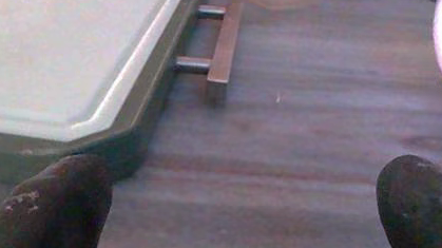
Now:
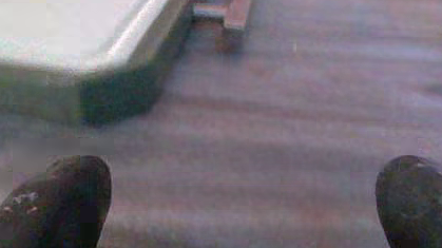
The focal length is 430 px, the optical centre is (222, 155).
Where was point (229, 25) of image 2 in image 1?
[213, 78]
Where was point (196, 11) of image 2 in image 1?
[180, 62]
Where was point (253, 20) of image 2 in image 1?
[236, 69]
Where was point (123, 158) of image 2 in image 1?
[108, 230]
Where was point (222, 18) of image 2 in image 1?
[206, 70]
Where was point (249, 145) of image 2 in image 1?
[236, 210]
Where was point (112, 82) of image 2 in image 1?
[95, 151]
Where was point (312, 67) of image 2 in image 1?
[296, 119]
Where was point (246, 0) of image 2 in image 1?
[228, 50]
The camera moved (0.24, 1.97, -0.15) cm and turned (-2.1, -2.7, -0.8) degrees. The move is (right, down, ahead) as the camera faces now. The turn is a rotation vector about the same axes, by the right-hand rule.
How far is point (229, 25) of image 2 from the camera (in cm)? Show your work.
Same point in image 1: (213, 78)
Lens distortion: small
Corrected for the turn = (213, 78) rotated by (2.1, 2.7, 0.8) degrees = (234, 62)
Shift in y = 62 - 25 = 37 px
Pixels from centre = 62 - 155 = -93 px
Depth = (focal length * move down - pixels from centre * move ahead) / shift = (430 * 1.97 - (-93) * (-0.15)) / 37 = (847.1 - 13.95) / 37 = 833.15 / 37 = 22.5 cm
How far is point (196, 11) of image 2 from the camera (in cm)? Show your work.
Same point in image 1: (180, 62)
Lens distortion: small
Corrected for the turn = (180, 62) rotated by (2.1, 2.7, 0.8) degrees = (202, 45)
Shift in y = 45 - 11 = 34 px
Pixels from centre = 45 - 155 = -110 px
Depth = (focal length * move down - pixels from centre * move ahead) / shift = (430 * 1.97 - (-110) * (-0.15)) / 34 = (847.1 - 16.5) / 34 = 830.6 / 34 = 24.4 cm
